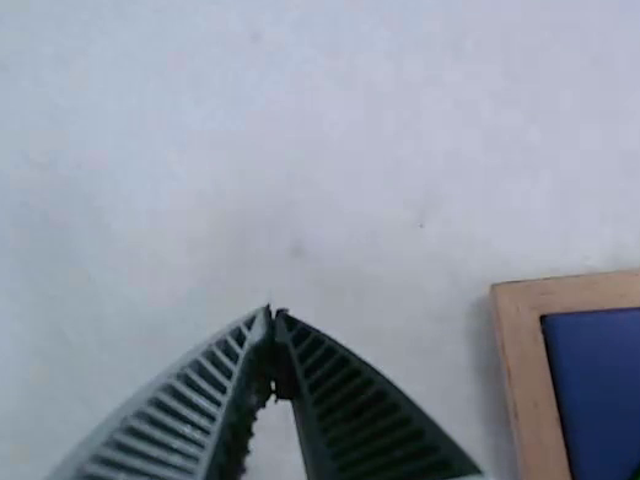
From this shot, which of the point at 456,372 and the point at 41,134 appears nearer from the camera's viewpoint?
the point at 456,372

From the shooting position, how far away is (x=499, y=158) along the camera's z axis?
0.16 m

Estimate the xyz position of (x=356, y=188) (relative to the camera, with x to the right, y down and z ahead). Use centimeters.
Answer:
(1.1, -1.6, 17.0)

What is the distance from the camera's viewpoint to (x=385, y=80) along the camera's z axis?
17.9 centimetres

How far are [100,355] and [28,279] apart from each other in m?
0.04

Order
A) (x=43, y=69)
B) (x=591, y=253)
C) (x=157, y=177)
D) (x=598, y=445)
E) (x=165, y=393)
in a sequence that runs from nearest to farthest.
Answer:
(x=165, y=393), (x=598, y=445), (x=591, y=253), (x=157, y=177), (x=43, y=69)

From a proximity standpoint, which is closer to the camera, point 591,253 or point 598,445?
point 598,445

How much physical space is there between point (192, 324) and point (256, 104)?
0.246ft

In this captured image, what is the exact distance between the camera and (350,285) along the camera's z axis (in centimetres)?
16.1

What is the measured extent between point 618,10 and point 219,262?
0.14 m

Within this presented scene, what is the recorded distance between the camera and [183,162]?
0.18 metres

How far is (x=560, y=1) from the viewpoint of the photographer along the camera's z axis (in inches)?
6.92

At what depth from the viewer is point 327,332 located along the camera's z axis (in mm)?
158

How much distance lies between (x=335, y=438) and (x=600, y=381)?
0.251 feet

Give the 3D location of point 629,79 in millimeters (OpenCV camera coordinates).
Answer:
(90, -47, 165)

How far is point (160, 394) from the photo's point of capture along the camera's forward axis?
99mm

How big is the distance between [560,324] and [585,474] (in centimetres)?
3.4

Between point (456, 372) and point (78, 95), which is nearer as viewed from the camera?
point (456, 372)

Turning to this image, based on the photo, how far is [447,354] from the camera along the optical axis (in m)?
0.15

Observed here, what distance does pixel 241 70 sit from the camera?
0.622ft

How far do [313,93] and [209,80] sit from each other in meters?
0.04

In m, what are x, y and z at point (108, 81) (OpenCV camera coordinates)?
(-0.076, -0.057, 0.198)

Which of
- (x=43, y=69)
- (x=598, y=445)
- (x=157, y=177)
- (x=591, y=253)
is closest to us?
(x=598, y=445)
